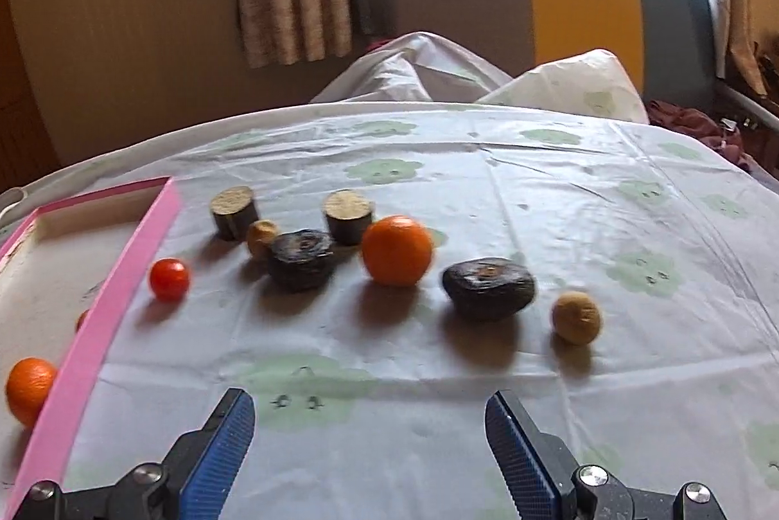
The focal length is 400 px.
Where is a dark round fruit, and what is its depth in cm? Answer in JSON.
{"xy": [484, 288], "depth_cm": 18.2}
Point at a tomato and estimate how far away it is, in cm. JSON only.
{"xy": [170, 276], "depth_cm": 22.5}
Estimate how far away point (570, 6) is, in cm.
75.9
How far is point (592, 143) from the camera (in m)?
0.356
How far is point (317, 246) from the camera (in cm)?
22.9
